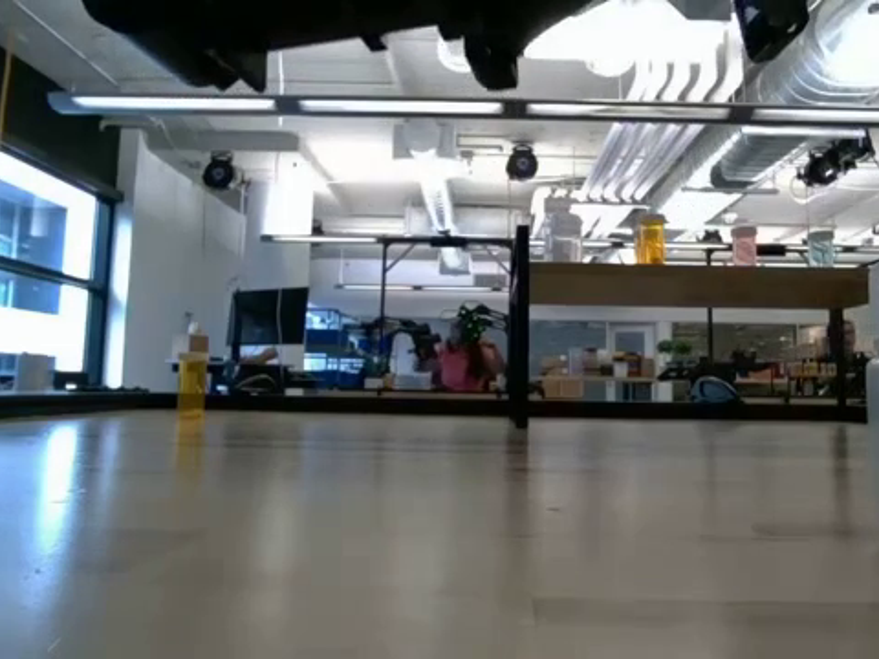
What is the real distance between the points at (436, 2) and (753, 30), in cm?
20.9
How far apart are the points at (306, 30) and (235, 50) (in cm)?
3.7
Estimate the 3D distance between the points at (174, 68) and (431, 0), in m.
0.158
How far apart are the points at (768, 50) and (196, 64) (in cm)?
33.0
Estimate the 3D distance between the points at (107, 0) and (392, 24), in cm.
14.4
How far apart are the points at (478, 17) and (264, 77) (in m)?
0.120
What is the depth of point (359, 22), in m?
0.296
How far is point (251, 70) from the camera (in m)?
0.310
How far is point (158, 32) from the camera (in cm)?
29.9
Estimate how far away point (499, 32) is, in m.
0.329
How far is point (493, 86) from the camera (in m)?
0.381
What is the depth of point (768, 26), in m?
0.368
